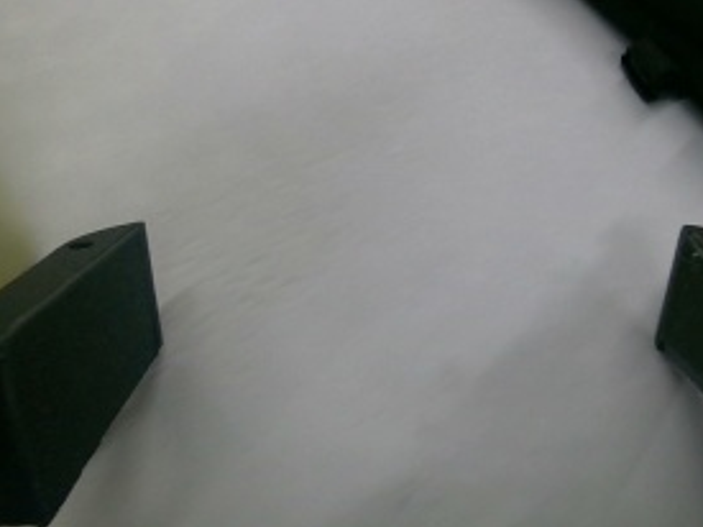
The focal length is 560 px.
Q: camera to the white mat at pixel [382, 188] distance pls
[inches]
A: 4 inches
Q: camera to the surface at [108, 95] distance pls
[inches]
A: 5 inches
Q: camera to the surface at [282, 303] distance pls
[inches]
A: 4 inches
